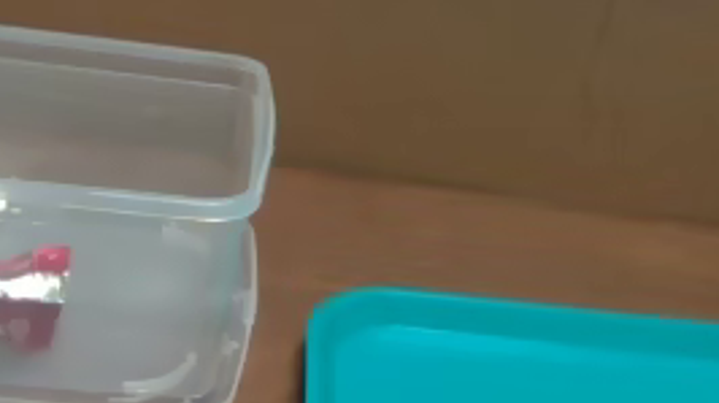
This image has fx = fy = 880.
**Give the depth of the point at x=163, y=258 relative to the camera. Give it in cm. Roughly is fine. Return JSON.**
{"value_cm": 32}

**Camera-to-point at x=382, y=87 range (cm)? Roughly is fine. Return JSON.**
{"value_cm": 61}

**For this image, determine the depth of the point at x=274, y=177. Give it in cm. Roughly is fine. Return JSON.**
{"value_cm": 61}

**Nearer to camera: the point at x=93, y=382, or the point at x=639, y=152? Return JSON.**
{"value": "point at x=93, y=382"}

